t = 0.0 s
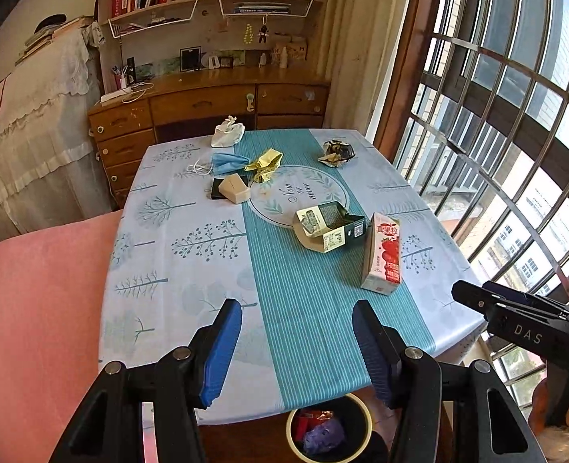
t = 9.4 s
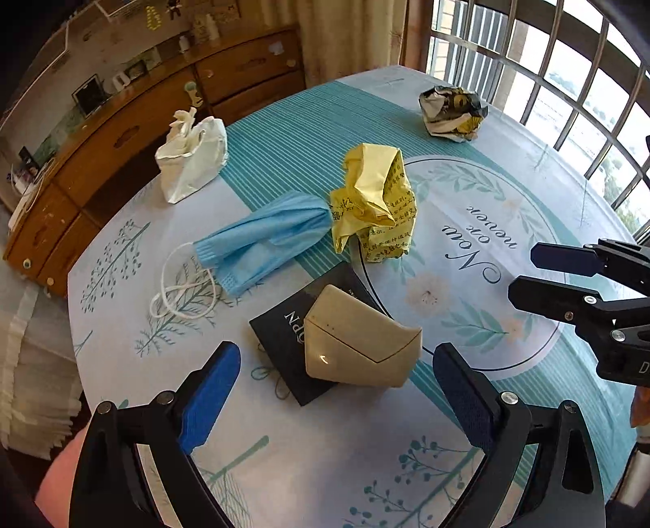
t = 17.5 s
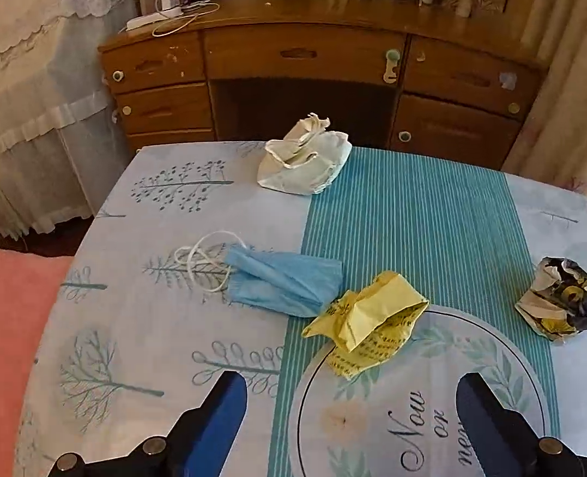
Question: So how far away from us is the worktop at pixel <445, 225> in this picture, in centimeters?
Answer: 30.6 cm

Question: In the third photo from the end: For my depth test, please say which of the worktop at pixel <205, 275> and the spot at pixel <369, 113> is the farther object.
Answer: the spot at pixel <369, 113>

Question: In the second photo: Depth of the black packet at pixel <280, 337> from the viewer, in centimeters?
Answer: 14.1 cm

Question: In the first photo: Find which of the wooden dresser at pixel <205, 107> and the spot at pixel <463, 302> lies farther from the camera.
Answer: the wooden dresser at pixel <205, 107>

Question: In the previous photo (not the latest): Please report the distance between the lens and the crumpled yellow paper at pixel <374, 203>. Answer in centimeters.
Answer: 13.5 cm

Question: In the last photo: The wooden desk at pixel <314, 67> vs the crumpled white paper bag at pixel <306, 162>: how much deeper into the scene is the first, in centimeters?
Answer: 45.4 cm

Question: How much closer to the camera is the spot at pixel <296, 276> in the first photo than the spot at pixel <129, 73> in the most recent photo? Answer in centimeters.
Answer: 45.4 cm

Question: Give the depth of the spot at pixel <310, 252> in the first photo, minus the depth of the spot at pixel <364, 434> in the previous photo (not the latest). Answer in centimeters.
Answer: 26.7 cm

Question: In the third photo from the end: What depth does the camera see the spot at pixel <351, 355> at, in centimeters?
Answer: 27.7 cm

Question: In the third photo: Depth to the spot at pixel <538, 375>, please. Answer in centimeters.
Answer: 20.2 cm

